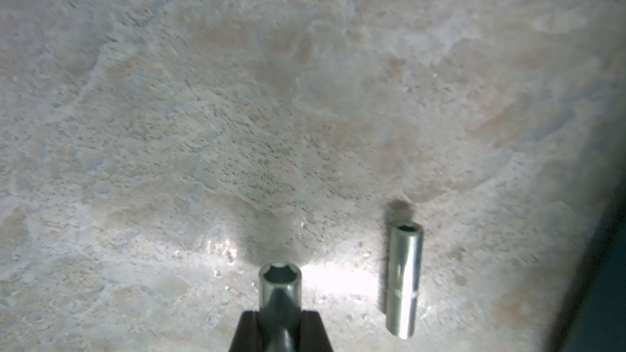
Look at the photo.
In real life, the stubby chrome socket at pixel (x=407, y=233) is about 0.05 m long.
